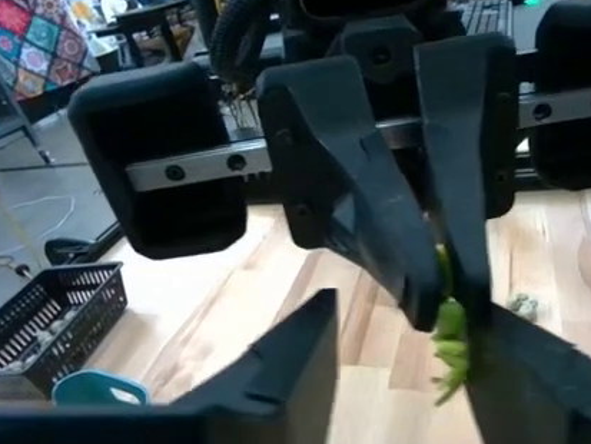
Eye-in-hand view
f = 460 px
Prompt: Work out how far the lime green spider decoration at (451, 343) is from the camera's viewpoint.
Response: 9.0 centimetres

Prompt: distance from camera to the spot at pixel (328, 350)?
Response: 8.4 centimetres

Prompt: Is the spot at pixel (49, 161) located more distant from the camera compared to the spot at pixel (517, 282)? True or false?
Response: true

